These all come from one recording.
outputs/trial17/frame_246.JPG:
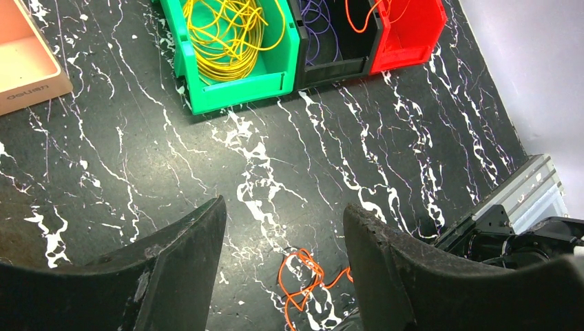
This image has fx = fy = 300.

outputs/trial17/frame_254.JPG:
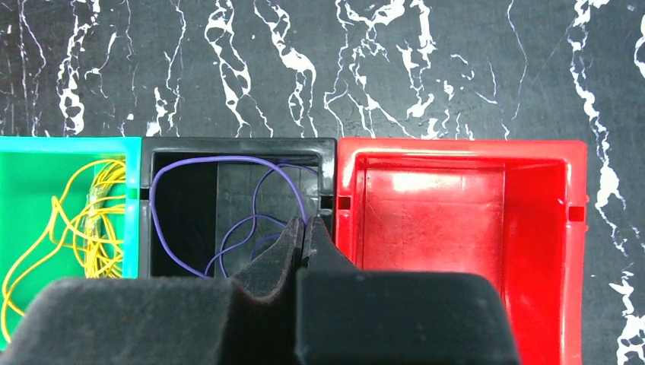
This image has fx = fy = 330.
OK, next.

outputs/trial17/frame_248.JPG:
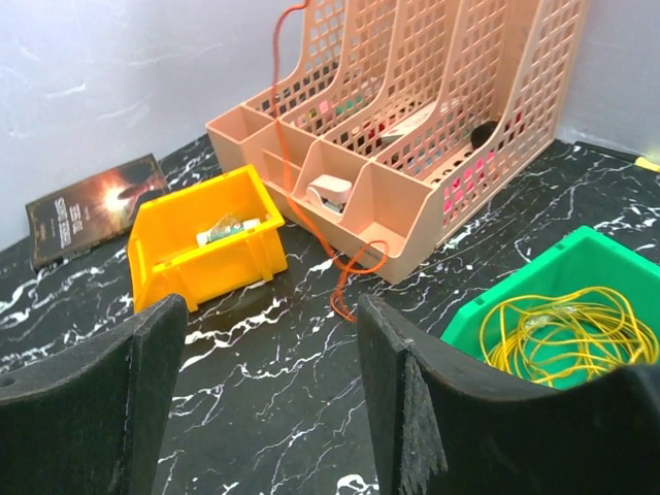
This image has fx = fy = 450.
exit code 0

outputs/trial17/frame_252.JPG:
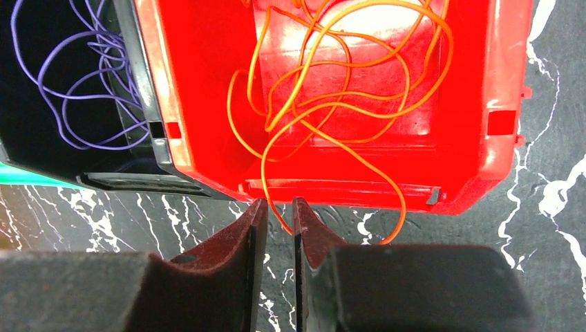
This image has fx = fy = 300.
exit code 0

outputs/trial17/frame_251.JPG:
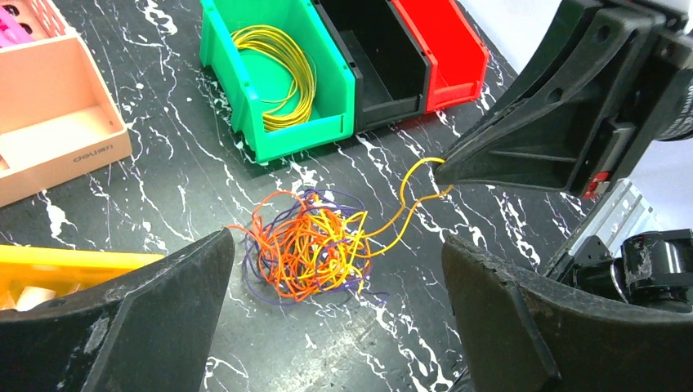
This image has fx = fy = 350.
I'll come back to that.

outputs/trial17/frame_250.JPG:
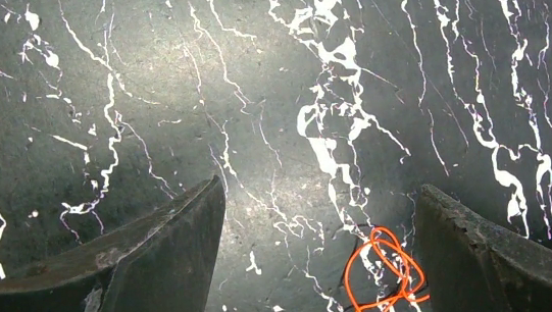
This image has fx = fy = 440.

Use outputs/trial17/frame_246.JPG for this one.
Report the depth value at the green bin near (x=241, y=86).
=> 31.6 cm.
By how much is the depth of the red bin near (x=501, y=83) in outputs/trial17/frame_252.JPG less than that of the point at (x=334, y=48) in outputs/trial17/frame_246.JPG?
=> 34.0 cm.
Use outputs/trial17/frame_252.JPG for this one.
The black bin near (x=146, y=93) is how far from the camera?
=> 11.8 cm.
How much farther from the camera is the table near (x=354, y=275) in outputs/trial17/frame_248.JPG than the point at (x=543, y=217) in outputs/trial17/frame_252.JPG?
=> 32.9 cm.
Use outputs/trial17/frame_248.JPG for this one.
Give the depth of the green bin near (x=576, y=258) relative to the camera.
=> 38.9 cm.
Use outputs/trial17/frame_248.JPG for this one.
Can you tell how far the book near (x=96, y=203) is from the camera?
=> 63.2 cm.
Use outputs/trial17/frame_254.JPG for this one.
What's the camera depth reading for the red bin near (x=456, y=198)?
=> 23.7 cm.
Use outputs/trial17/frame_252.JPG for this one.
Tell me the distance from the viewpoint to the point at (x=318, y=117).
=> 17.7 cm.
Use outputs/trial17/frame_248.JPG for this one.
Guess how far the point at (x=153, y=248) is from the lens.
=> 53.0 cm.
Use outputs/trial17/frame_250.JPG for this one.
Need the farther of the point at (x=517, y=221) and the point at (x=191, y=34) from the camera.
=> The point at (x=517, y=221).
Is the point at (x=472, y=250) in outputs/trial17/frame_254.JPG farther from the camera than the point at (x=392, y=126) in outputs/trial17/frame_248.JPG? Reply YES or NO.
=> NO.
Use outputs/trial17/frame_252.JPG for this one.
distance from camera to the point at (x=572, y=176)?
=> 15.1 cm.
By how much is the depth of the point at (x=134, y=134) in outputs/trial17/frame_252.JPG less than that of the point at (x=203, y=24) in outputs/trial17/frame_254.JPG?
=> 5.4 cm.
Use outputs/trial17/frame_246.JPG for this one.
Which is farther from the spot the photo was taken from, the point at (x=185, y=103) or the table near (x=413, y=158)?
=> The table near (x=413, y=158).
